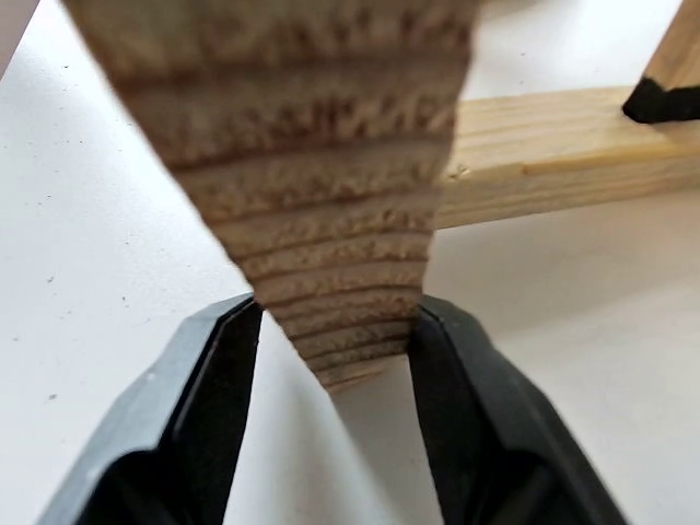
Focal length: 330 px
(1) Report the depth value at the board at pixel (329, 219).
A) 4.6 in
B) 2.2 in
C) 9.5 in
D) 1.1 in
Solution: B
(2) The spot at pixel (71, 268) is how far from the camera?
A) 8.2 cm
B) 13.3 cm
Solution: B
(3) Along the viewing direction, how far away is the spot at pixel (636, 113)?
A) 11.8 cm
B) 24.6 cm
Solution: A
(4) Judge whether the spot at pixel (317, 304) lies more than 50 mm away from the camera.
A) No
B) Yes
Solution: B
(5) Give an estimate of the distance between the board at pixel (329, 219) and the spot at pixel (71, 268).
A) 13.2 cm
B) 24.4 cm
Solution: A
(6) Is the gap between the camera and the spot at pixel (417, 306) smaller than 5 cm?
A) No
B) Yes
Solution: A
